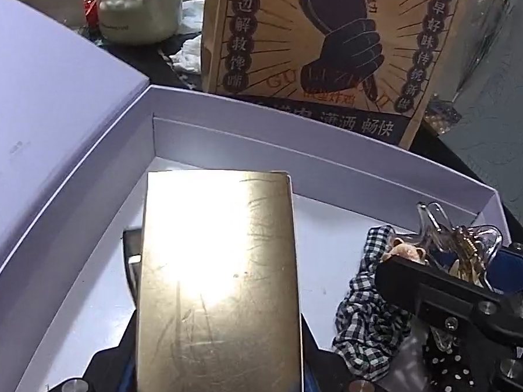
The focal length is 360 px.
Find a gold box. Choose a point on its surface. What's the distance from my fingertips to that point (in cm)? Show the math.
Where the fingertips would meet: pixel (213, 320), depth ~ 13.1 cm
Gold box: pixel (220, 349), depth ~ 8.6 cm
Ahead = object depth - fingertip depth = 8.6 - 13.1 = -4.5 cm
Right of the fingertips ~ 0.2 cm
Down from the fingertips ~ -0.4 cm
Straight-line distance = sqrt(ahead**2 + right**2 + down**2) = sqrt((-4.5)**2 + 0.2**2 + (-0.4)**2) = 4.5 cm
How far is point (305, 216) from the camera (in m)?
0.21
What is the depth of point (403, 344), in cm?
15.8
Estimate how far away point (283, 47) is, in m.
0.18
